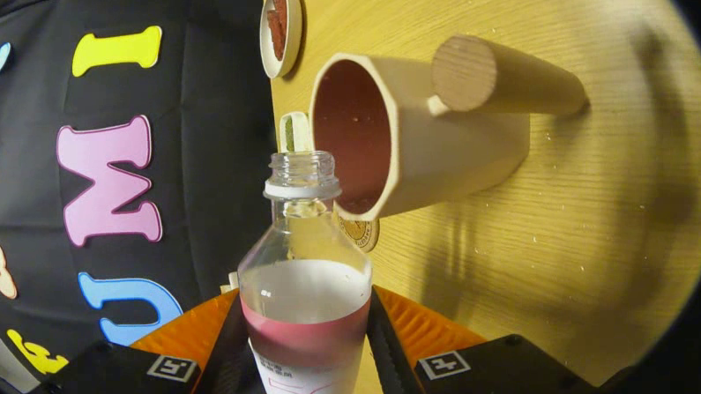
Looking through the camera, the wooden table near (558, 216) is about 15cm away.
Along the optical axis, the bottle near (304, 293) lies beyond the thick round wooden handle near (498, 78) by 3cm.
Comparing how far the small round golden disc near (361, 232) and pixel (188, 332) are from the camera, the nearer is pixel (188, 332).
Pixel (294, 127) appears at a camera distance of 49cm.
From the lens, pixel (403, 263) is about 29cm away.
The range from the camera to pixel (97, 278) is 51cm.
